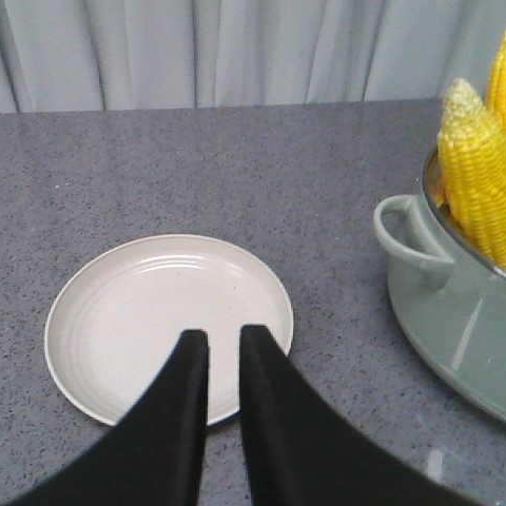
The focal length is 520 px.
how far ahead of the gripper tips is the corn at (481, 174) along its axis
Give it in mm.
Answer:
210 mm
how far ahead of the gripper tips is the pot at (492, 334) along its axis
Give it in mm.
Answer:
172 mm
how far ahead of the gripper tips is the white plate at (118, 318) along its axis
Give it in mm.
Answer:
285 mm
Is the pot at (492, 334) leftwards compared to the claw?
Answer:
No
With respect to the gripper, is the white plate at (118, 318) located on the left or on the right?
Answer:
Left
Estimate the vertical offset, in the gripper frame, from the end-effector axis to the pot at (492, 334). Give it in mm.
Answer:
105 mm down
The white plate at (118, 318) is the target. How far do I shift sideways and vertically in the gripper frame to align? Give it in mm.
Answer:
82 mm to the left and 160 mm down
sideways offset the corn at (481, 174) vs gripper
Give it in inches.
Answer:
6.4 in to the right
